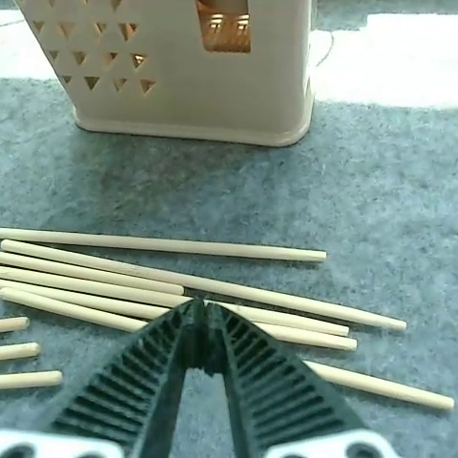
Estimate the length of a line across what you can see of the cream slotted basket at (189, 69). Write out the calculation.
Actual size ~ 13.2 cm
Edge pixels: (55, 72), (308, 72)
Size in pixels = 308 - 55 = 253 px
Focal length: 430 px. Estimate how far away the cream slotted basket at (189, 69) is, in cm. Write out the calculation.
Distance from the camera = focal length * actual size / size in pixels = 430 * 13.2 / 253 = 22.4 cm
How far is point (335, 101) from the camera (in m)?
0.25
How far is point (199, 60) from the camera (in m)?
0.20
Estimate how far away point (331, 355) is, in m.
0.17
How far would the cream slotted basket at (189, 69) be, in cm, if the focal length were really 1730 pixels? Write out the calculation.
Distance from the camera = focal length * actual size / size in pixels = 1730 * 13.2 / 253 = 90.3 cm
